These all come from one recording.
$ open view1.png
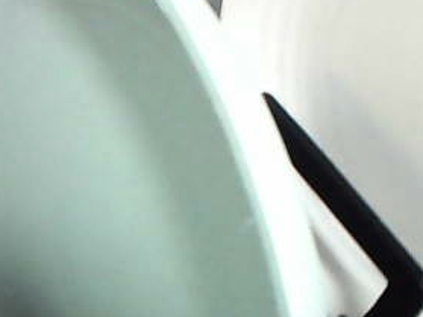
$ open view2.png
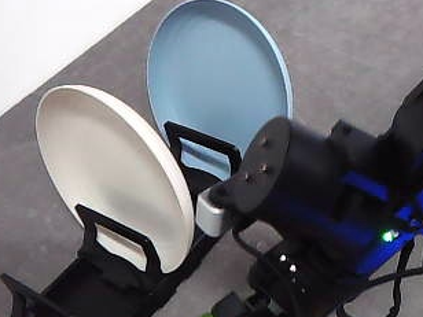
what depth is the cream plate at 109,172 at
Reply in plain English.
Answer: From where the picture was taken, the cream plate at 109,172 is about 63.6 centimetres away.
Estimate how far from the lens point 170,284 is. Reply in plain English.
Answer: The camera's distance to point 170,284 comes out to 62.3 centimetres.
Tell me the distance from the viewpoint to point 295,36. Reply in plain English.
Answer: The z-distance from the camera to point 295,36 is 91.1 centimetres.
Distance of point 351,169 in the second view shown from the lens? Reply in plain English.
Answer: Relative to the camera, point 351,169 in the second view shown sits at a depth of 36.0 centimetres.
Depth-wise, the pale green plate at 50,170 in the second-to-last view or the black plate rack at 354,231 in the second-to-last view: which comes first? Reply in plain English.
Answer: Of the pale green plate at 50,170 in the second-to-last view and the black plate rack at 354,231 in the second-to-last view, the camera is closer to the pale green plate.
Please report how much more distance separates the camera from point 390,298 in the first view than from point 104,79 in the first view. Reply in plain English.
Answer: Taking point 104,79 in the first view as the reference, point 390,298 in the first view is farther away by 6.5 centimetres.
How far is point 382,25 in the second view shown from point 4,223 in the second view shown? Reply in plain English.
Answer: The distance separating point 382,25 in the second view shown and point 4,223 in the second view shown is roughly 56.4 centimetres.
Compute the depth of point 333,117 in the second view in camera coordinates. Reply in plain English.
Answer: From the look of it, point 333,117 in the second view is 76.6 centimetres from the camera.
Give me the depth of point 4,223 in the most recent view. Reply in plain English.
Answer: The range from the camera to point 4,223 in the most recent view is 77.4 centimetres.
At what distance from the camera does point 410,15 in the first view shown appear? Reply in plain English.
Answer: The camera's distance to point 410,15 in the first view shown comes out to 25.1 centimetres.
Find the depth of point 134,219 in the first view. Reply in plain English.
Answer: Point 134,219 in the first view appears at a camera distance of 18.1 centimetres.
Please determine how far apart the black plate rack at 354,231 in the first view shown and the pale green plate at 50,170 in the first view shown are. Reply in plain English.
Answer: Measured in 3D, the distance from the black plate rack at 354,231 in the first view shown to the pale green plate at 50,170 in the first view shown is 10.8 centimetres.
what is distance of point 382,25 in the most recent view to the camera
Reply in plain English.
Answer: The scene depth at point 382,25 in the most recent view is 88.0 centimetres.
